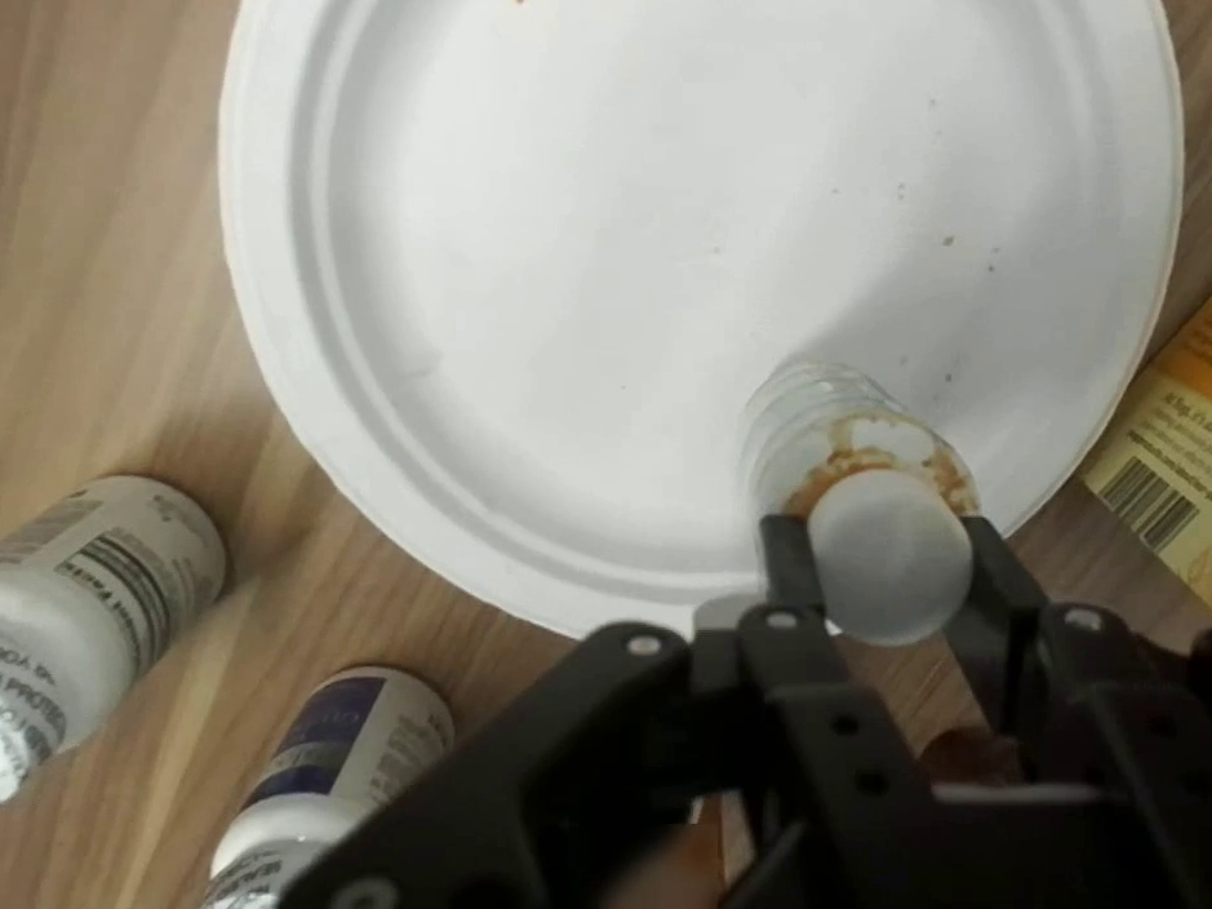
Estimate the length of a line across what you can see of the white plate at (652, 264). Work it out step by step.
Physical size: about 21.6 cm
Edge pixels: (243, 311), (1158, 311)
Apparent size = 1158 - 243 = 915 px
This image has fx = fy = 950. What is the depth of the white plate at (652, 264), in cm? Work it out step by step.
Depth = focal length * physical size / apparent size = 950 * 21.6 / 915 = 22.4 cm
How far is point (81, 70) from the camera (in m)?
0.222
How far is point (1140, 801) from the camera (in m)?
0.087
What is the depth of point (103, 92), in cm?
22.4
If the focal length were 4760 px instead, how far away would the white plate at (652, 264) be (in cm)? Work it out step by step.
Depth = focal length * physical size / apparent size = 4760 * 21.6 / 915 = 112.4 cm
